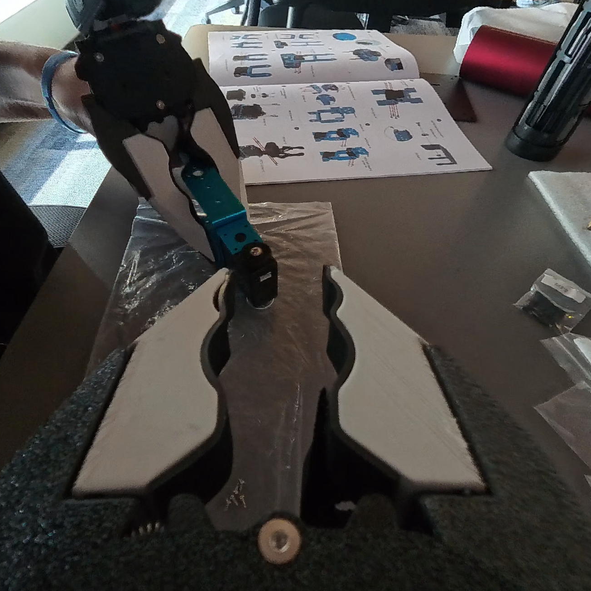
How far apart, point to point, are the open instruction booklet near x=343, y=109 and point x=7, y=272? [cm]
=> 39.5
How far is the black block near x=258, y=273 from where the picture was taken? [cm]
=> 23.0
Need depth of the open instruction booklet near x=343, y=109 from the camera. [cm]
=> 45.9
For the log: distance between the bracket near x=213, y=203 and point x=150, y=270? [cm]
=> 7.8
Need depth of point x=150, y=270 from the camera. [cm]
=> 28.3
